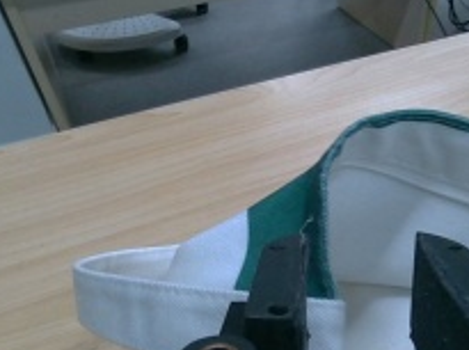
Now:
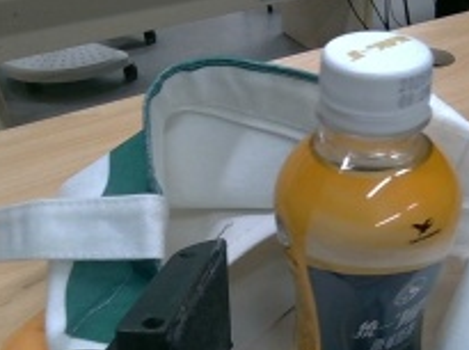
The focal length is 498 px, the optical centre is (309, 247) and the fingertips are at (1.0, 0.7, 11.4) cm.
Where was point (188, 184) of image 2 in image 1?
[340, 253]
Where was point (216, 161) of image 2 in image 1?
[380, 229]
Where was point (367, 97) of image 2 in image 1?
out of view
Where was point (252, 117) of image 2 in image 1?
[441, 183]
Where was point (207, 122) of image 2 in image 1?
[374, 181]
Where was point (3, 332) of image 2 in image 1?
out of view
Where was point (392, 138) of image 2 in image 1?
out of view
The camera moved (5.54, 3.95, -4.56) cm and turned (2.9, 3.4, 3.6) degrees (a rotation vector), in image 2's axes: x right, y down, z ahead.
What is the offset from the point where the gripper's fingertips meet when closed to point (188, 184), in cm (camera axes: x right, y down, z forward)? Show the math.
Match in image 1: (340, 253)
Lens distortion: small
With the camera's turn undone = (340, 253) rotated by (-2.9, -3.4, -3.6) degrees = (312, 277)
Parallax in x = 312 - 188 = 124 px
Pixels from centre = 312 - 309 = 3 px
Depth = (focal length * move right - pixels from centre * move ahead) / parallax = (498 * 5.54 - 3 * (-4.56)) / 124 = (2758.92 - (-13.68)) / 124 = 2772.6 / 124 = 22.4 cm
Right of the camera = (x - centre x) * depth / focal length = (188 - 309) * 22.4 / 498 = -5.4 cm
Down from the camera = (y - centre y) * depth / focal length = (184 - 247) * 22.4 / 498 = -2.8 cm
From the fingertips = (right, down, depth) - fingertips = (-5.4, -2.8, 22.4) - (1.0, 0.7, 11.4) = (-6.4, -3.5, 11.0) cm
Between the fingers? no
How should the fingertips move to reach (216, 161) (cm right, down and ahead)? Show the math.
Match in image 1: (380, 229)
Lens distortion: small
With the camera's turn undone = (380, 229) rotated by (-2.9, -3.4, -3.6) degrees = (350, 251)
Parallax in x = 350 - 216 = 134 px
Pixels from centre = 350 - 309 = 41 px
Depth = (focal length * move right - pixels from centre * move ahead) / parallax = (498 * 5.54 - 41 * (-4.56)) / 134 = (2758.92 - (-186.96)) / 134 = 2945.88 / 134 = 22.0 cm
Right of the camera = (x - centre x) * depth / focal length = (216 - 309) * 22.0 / 498 = -4.1 cm
Down from the camera = (y - centre y) * depth / focal length = (161 - 247) * 22.0 / 498 = -3.8 cm
From the fingertips = (right, down, depth) - fingertips = (-4.1, -3.8, 22.0) - (1.0, 0.7, 11.4) = (-5.1, -4.5, 10.6) cm
Between the fingers? no
